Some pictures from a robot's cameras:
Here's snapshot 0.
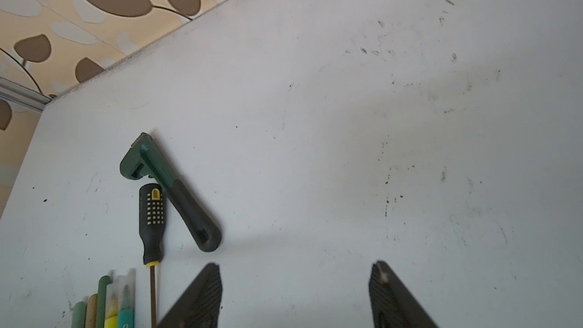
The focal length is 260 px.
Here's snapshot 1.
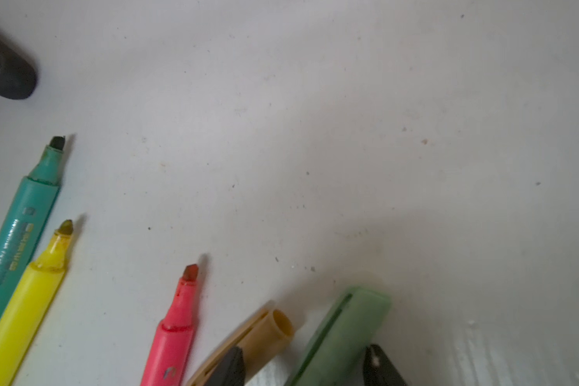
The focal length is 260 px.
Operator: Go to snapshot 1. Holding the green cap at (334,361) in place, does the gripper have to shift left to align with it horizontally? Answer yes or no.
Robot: No.
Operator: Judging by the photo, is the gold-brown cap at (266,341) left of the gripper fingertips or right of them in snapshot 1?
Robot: Left.
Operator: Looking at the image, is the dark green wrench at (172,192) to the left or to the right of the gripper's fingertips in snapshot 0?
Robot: Left.
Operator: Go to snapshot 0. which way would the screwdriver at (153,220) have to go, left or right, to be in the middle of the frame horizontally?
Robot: Right.
